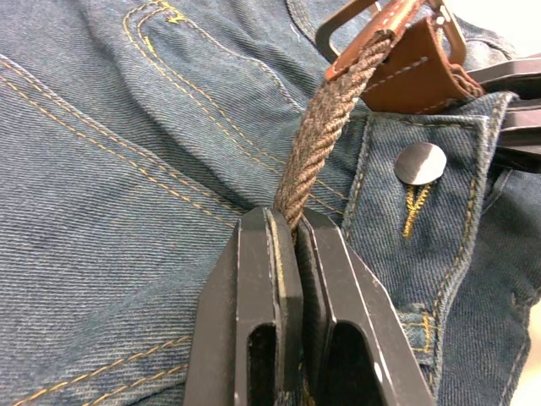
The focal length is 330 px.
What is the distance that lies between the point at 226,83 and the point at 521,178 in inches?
5.55

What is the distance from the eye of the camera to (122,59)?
14.4cm

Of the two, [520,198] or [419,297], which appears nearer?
[419,297]

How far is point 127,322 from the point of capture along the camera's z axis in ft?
0.310

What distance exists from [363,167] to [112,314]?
3.73 inches

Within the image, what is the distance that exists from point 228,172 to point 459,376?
10.6cm

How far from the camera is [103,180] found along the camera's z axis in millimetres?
119

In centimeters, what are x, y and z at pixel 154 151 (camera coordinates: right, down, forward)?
(-4.4, -2.0, 12.9)

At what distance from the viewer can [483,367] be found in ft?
0.369

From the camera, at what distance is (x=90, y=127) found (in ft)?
0.421

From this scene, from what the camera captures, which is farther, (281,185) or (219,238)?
(219,238)

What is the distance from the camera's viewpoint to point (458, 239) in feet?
0.332

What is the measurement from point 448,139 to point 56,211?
0.434ft

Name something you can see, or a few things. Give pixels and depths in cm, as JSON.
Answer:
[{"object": "braided belt", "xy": [308, 149], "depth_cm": 8.5}]

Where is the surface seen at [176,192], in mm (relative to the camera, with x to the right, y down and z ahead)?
(-34, -4, 123)

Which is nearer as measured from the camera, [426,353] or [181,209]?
[426,353]

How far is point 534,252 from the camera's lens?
0.437 ft

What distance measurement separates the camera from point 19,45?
0.465ft
